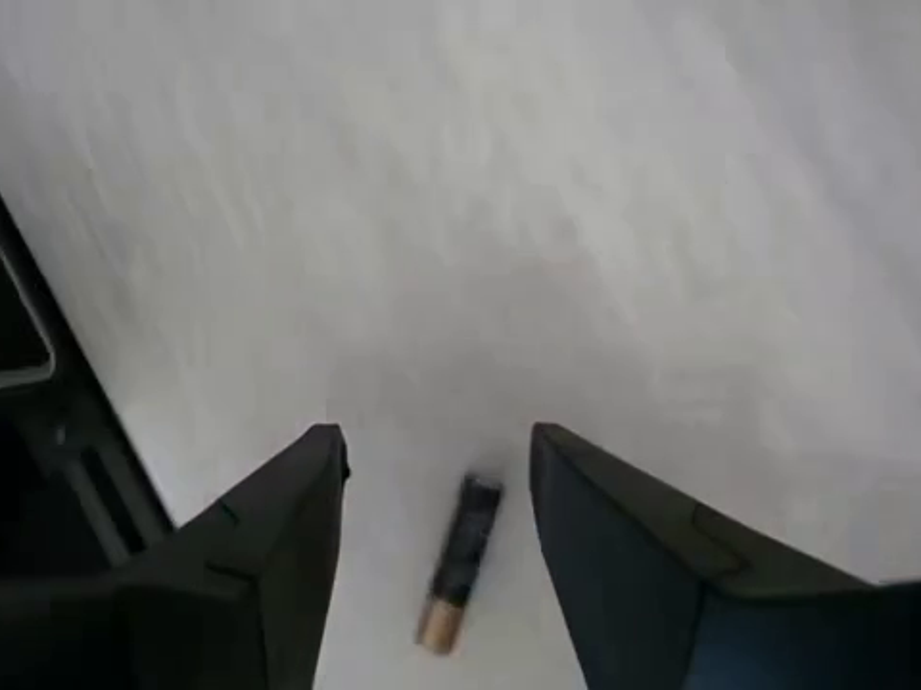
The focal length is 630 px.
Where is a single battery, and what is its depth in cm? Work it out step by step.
Position in the image: (459, 560)
Opposite edges: (431, 653), (485, 478)
Apparent span = √((485 − 431)² + (653 − 478)²) = 183 px
True span ≈ 4.6 cm
Distance = focal length × true span ÷ apparent span = 630 × 4.6 ÷ 183 = 15.8 cm
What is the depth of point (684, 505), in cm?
7.2
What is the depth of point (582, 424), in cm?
14.5
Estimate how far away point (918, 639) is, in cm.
4.0
